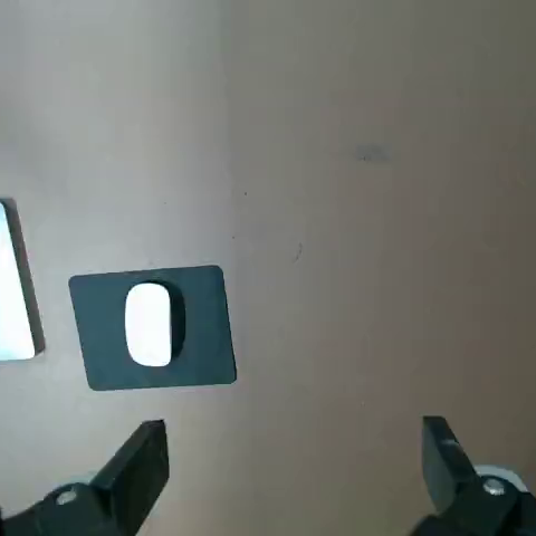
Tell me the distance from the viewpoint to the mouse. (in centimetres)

55.4 cm.

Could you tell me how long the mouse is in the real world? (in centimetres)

11.0 cm.

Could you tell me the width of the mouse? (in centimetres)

6.1 cm.

